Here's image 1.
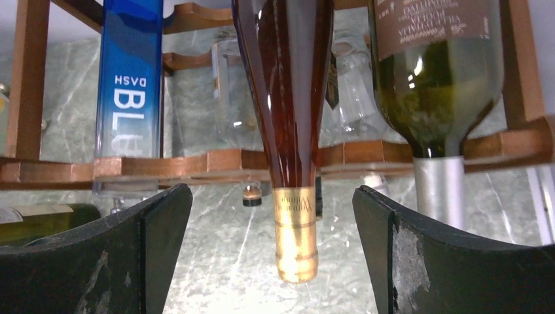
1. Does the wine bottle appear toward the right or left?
Right
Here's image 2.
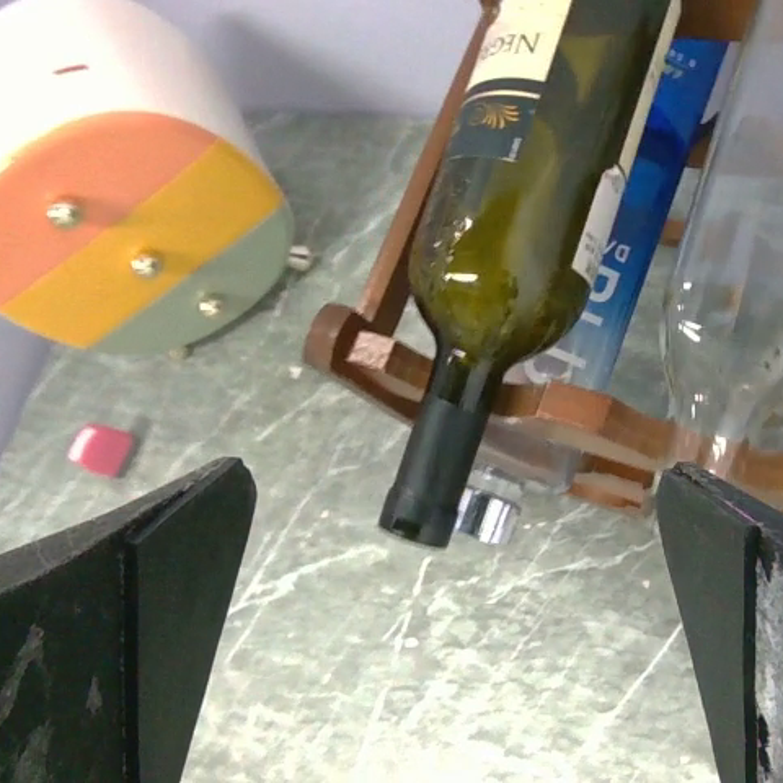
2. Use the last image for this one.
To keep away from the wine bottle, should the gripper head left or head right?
Left
